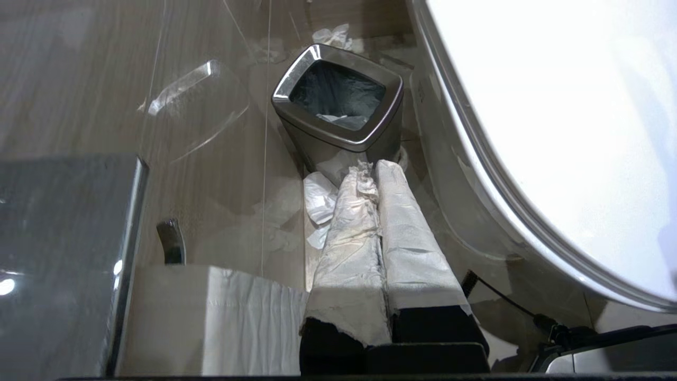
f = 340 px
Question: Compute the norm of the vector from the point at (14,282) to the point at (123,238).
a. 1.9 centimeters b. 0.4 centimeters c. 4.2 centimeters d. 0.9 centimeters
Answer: c

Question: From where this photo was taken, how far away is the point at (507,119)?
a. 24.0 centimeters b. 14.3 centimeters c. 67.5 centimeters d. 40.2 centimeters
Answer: d

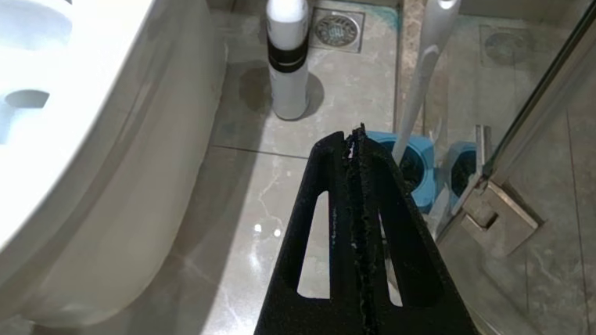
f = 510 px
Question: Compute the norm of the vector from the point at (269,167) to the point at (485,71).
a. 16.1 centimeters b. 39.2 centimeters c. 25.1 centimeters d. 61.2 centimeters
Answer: b

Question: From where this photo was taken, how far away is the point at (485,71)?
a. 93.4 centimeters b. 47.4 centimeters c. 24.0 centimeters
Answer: b

